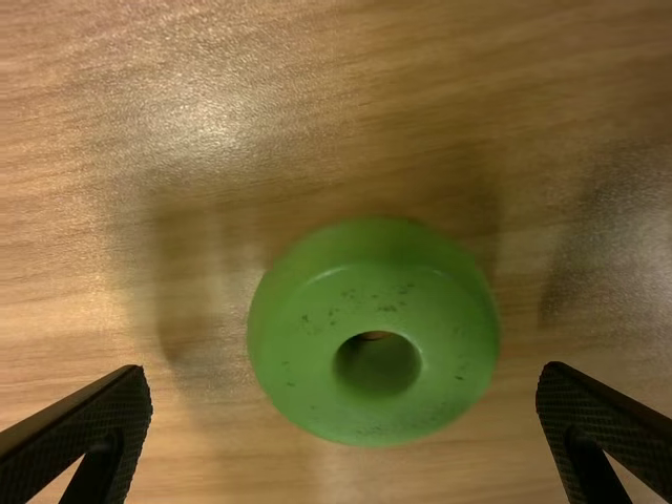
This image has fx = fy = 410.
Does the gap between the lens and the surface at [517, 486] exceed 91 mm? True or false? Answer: True
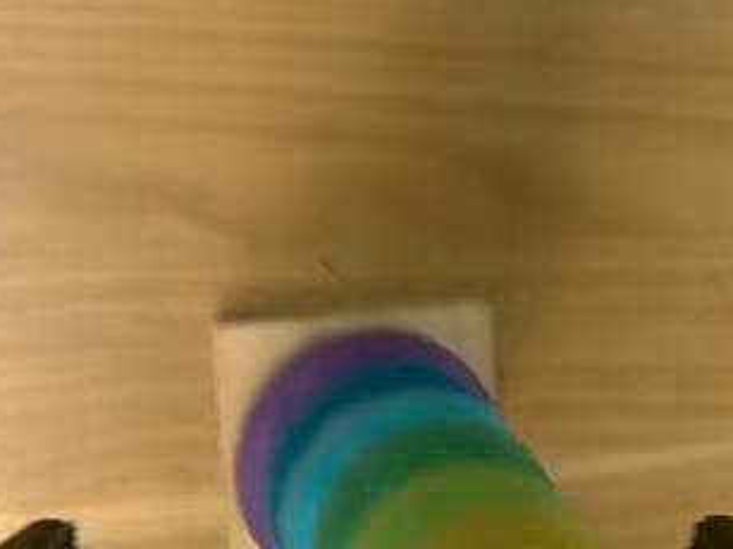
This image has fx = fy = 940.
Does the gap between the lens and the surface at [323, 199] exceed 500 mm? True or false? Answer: False
